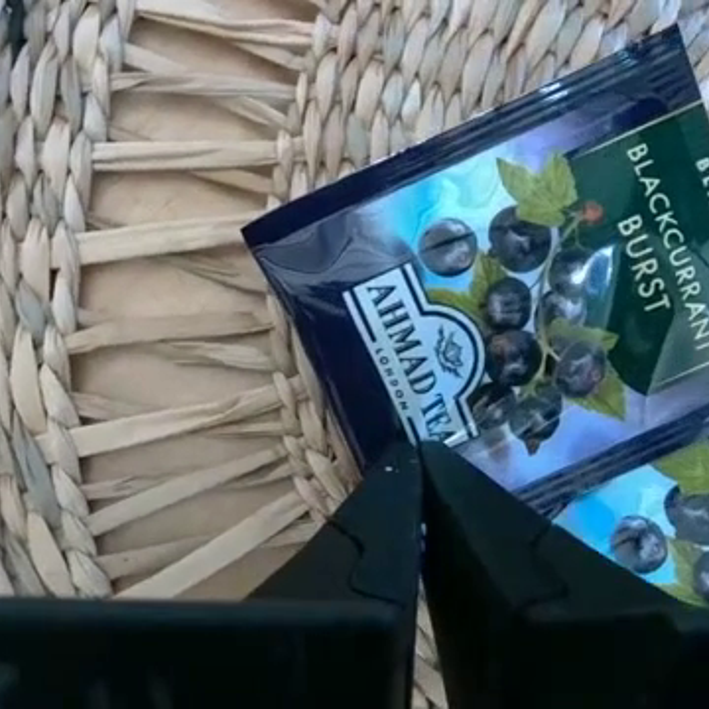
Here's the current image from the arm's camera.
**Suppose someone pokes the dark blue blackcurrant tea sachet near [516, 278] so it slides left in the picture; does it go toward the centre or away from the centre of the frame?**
toward the centre

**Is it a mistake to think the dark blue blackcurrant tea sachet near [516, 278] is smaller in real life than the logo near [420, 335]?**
yes

